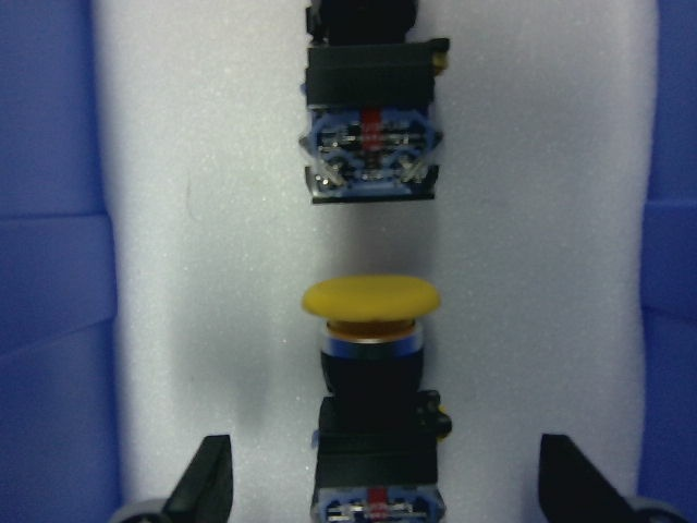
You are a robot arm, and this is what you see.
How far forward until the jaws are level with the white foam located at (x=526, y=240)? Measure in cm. The white foam: 0.8 cm.
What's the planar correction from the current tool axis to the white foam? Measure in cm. Go 4.3 cm to the right and 6.4 cm up.
